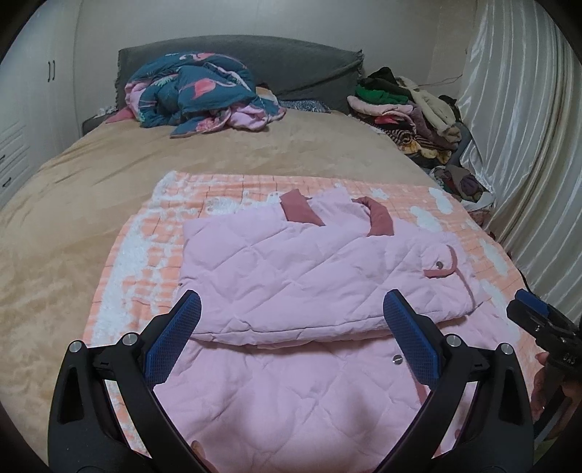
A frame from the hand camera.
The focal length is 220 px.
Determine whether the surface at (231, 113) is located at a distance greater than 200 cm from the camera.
no
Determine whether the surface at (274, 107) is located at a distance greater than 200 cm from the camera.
no
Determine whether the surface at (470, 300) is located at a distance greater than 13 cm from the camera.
yes
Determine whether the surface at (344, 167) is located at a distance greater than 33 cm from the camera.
yes
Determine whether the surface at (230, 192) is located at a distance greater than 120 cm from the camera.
no
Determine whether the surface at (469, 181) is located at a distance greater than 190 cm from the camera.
no
